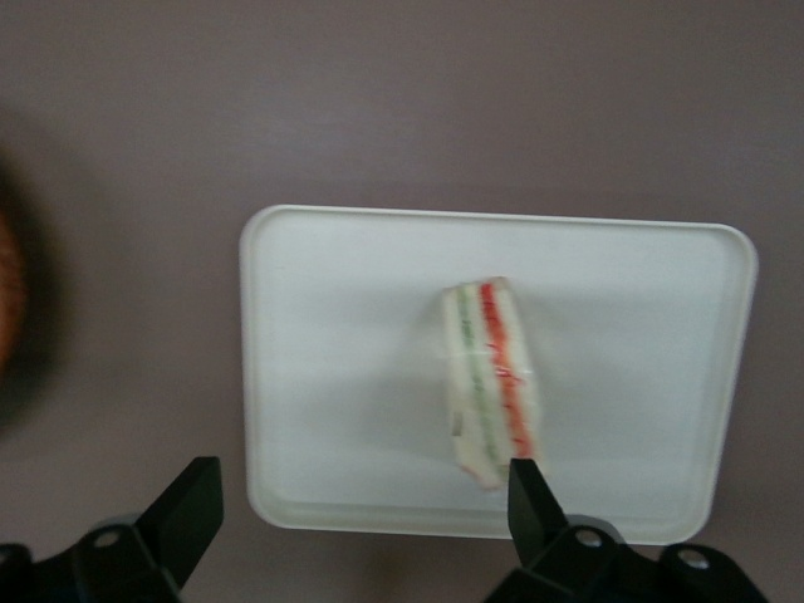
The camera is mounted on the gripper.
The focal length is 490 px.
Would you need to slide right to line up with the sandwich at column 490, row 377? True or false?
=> True
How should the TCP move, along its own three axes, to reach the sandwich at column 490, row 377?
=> Right by 70 mm / down by 21 mm / forward by 162 mm
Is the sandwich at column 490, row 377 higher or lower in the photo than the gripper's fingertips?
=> Higher
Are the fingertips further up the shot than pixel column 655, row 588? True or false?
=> True
